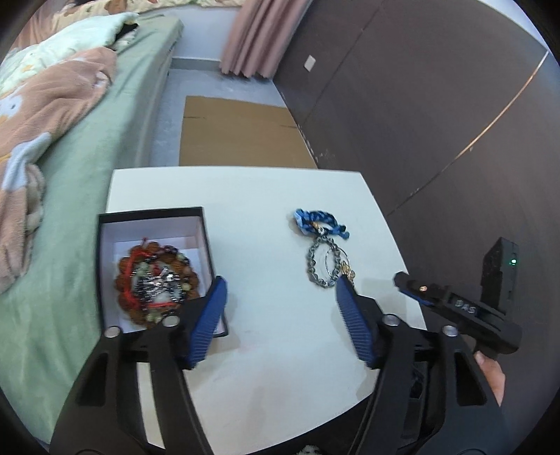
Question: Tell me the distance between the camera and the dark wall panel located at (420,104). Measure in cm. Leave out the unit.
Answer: 55.7

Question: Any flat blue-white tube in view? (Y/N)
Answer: N

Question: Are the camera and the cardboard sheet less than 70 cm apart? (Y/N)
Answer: N

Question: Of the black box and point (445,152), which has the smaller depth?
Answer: black box

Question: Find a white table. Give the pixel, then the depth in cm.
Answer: (265,350), 20.3 cm

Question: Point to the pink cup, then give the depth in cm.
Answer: Can't see any pink cup

